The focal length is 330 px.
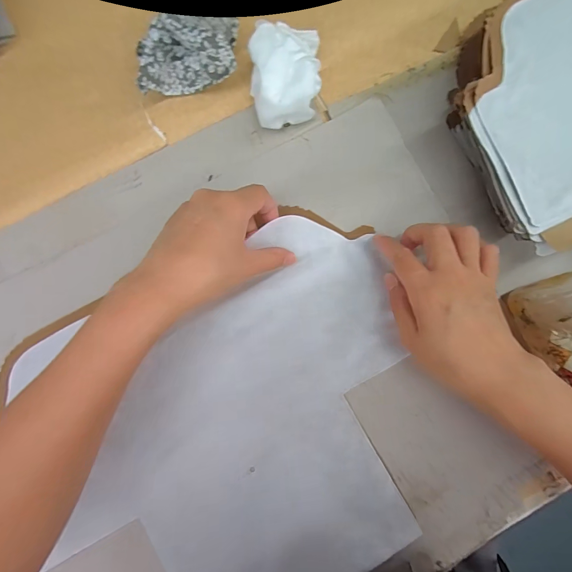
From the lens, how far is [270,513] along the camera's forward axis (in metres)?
0.285

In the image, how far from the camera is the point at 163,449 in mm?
296

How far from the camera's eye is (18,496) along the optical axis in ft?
0.623

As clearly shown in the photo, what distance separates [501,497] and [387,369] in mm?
145

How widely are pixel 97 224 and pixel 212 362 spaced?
174 millimetres

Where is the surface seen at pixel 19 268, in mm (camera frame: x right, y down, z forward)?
(-253, -17, 315)

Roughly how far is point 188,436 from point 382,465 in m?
0.175

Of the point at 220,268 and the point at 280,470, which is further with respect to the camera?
the point at 280,470

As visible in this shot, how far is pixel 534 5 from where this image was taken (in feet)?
0.914

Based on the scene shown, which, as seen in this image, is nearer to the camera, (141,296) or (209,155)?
(141,296)

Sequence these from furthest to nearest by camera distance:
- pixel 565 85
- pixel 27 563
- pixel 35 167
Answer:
pixel 35 167 → pixel 565 85 → pixel 27 563

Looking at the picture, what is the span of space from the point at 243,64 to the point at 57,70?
0.187 m

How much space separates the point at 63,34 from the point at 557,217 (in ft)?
1.608

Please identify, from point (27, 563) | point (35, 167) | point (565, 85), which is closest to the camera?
point (27, 563)

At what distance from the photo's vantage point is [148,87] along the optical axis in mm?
307

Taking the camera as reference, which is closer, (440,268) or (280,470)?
(440,268)

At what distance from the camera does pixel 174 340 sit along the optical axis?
0.983 ft

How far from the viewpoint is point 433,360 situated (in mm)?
253

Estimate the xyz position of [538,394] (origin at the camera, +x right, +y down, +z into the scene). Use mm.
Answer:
(175, 75, 230)

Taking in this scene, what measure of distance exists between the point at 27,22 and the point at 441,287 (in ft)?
1.568

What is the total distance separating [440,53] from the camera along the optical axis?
34.8 cm

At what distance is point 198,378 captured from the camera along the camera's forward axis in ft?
0.995

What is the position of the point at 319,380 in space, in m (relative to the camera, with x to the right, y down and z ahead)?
(0.031, 0.087, 0.304)
